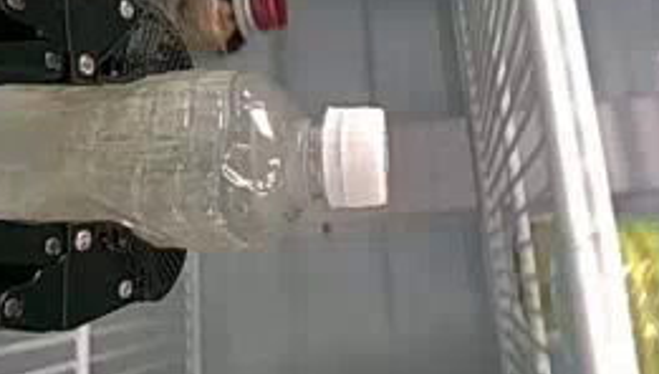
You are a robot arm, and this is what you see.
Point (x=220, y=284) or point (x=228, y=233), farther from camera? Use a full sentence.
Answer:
From the camera's viewpoint, the farther of point (x=220, y=284) and point (x=228, y=233) is point (x=220, y=284).
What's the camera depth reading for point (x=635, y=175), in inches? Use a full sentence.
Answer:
The camera sees point (x=635, y=175) at a depth of 18.3 in.
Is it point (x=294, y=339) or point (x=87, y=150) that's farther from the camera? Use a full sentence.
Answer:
Depth comparison of point (x=294, y=339) and point (x=87, y=150): the farther is point (x=294, y=339).
